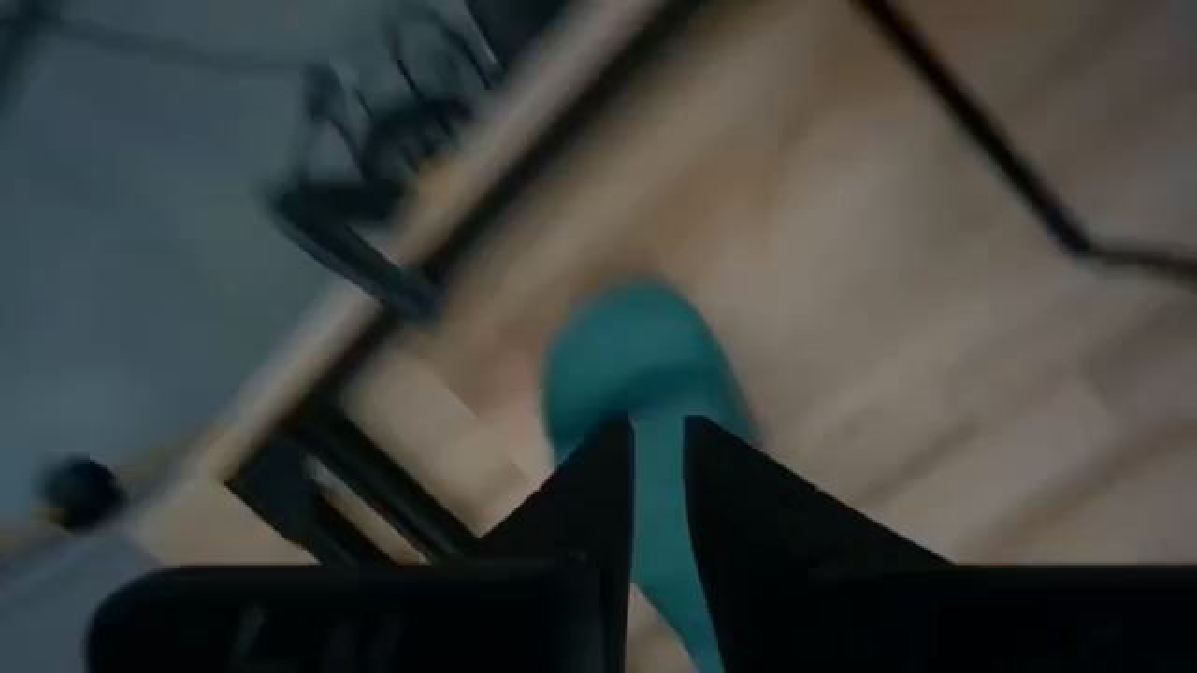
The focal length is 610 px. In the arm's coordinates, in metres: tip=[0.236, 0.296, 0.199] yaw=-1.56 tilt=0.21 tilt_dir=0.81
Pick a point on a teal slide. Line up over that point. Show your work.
Teal slide: pixel (638, 367)
Where the gripper would land: (685, 300)
Offset right in the image ≈ -0.021 m
Offset up in the image ≈ -0.031 m
Image right, in the arm's axes = (cos(yaw), sin(yaw)) = (cos(-1.56), sin(-1.56)) = (0.011, -1.000)
Image up, in the arm's axes = (-sin(yaw), cos(yaw)) = (1.000, 0.011)
Move = offset right * image right + offset up * image up = -0.021 * (0.011, -1.000) + (-0.031) * (1.000, 0.011) = (-0.031, 0.021) m
New position = tip + move = (0.236, 0.296) + (-0.031, 0.021) = (0.205, 0.317) m
Length of the move = sqrt((-0.031)^2 + 0.021^2) = 0.037 m
Lined up to begin with (within 0.02 m)? 0.037 >= 0.02, so no
